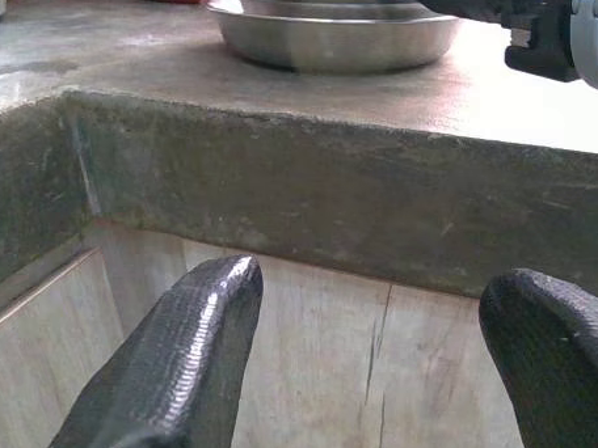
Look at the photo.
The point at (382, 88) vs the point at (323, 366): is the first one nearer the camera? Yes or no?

yes

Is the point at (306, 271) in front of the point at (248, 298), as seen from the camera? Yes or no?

no

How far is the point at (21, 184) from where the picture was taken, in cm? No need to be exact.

26 cm

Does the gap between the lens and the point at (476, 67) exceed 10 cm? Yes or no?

yes

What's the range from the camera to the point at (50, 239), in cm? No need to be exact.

29 cm

